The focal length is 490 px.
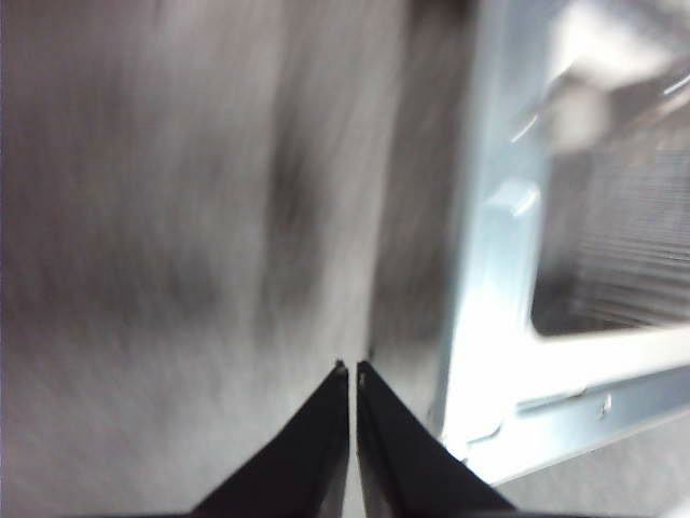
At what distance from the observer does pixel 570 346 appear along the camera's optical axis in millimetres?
167

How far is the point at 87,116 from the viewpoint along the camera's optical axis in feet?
0.375

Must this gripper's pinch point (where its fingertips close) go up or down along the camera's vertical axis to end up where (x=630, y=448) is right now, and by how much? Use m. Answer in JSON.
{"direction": "down", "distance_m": 0.085}

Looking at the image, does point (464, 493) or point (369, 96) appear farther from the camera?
point (369, 96)

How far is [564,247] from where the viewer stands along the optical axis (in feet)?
0.743

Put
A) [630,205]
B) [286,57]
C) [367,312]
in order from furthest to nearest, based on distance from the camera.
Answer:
[630,205] > [367,312] > [286,57]

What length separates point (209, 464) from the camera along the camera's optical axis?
14.0cm

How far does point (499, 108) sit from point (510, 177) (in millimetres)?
18

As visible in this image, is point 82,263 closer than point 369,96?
Yes

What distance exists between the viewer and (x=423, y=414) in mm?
190

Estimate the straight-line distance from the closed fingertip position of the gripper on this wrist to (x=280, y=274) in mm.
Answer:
41

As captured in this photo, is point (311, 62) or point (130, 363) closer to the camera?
point (130, 363)

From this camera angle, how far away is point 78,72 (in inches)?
4.43

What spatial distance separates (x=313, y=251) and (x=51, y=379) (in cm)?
7.5

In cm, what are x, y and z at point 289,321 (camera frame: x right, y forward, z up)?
(-2.0, 15.0, -1.9)

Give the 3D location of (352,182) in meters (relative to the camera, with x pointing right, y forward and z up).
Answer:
(0.000, 0.157, 0.025)

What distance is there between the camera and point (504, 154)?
129 millimetres

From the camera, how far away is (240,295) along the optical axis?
0.139 m

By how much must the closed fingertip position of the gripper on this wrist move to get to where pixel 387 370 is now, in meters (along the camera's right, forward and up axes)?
(0.011, 0.052, -0.010)

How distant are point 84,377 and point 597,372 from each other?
16.5cm

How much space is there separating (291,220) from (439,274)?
0.215 ft

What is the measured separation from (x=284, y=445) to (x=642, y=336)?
17.2 centimetres

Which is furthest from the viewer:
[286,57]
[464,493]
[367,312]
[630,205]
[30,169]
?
[630,205]

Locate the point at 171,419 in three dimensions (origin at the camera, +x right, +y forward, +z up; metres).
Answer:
(-0.049, 0.132, -0.043)

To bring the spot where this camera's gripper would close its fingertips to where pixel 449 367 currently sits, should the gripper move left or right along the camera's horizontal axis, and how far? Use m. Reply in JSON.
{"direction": "right", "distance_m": 0.024}

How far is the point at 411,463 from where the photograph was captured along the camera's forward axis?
7.6 cm
